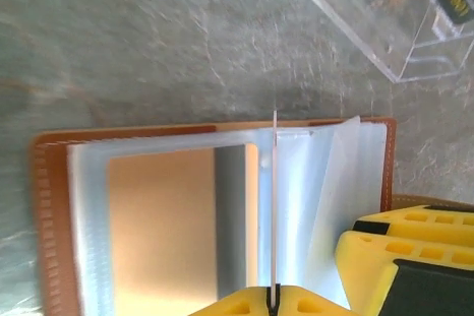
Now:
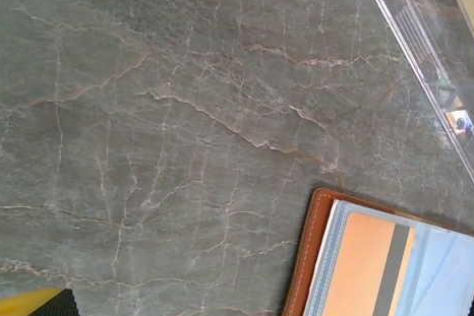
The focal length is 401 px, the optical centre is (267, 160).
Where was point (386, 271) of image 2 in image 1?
[220, 220]
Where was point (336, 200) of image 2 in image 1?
[74, 146]
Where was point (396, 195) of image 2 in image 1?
[217, 99]
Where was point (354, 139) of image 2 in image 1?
[92, 27]
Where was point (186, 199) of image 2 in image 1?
out of view
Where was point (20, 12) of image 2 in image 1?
out of view
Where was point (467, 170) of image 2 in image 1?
[339, 26]
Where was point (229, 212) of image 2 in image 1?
out of view
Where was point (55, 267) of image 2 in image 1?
out of view
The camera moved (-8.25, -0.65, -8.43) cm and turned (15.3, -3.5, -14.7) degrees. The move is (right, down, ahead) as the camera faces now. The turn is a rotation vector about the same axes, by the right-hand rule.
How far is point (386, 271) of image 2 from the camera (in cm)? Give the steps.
Match in image 1: (220, 220)
Lens distortion: small
With the camera's turn undone = (220, 220) rotated by (-15.3, 3.5, 14.7) degrees = (213, 323)
Parallax in x = 213 - 386 = -173 px
Pixels from centre = 213 - 267 = -54 px
Depth = (focal length * move right - pixels from centre * move ahead) / parallax = (401 * (-8.25) - (-54) * (-8.43)) / (-173) = (-3308.25 - 455.22) / (-173) = -3763.47 / (-173) = 21.8 cm
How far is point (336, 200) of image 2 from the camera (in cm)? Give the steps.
Match in image 1: (74, 146)
Lens distortion: small
With the camera's turn undone = (74, 146) rotated by (-15.3, 3.5, 14.7) degrees = (97, 207)
Parallax in x = 97 - 336 = -239 px
Pixels from centre = 97 - 267 = -170 px
Depth = (focal length * move right - pixels from centre * move ahead) / parallax = (401 * (-8.25) - (-170) * (-8.43)) / (-239) = (-3308.25 - 1433.1) / (-239) = -4741.35 / (-239) = 19.8 cm
